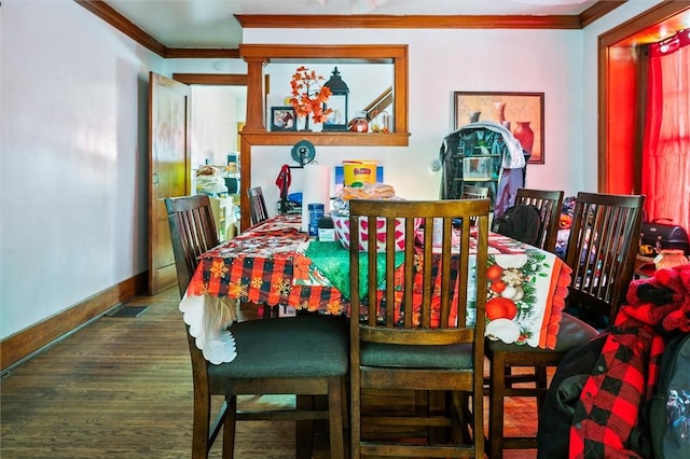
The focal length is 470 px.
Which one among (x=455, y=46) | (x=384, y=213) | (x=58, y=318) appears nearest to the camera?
(x=384, y=213)

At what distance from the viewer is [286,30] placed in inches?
160

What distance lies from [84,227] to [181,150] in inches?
71.8

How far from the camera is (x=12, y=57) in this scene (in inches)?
109

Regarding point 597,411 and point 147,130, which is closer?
point 597,411

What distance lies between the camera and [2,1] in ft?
8.75

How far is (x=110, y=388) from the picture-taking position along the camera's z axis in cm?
246

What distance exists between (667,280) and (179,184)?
4712 millimetres

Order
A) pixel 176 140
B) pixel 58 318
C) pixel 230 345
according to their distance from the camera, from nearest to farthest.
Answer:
1. pixel 230 345
2. pixel 58 318
3. pixel 176 140

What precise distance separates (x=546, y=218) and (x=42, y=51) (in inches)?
126

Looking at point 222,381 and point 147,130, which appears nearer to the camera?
point 222,381

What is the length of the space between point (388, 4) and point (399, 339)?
322 centimetres

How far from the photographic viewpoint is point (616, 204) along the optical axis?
68.3 inches

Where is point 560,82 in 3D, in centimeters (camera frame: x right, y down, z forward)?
(188, -129, 414)

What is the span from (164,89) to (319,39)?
1693 mm

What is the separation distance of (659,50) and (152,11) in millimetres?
4037

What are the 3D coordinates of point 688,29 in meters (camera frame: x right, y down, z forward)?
(2.39, -1.39, 3.29)

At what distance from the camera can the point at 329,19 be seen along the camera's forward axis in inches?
158

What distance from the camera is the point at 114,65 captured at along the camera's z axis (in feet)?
13.3

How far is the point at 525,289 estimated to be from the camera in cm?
139

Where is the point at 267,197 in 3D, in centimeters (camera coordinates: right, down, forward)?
(-68, -28, 415)

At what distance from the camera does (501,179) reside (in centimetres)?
362

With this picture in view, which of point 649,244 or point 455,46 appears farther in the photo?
point 455,46
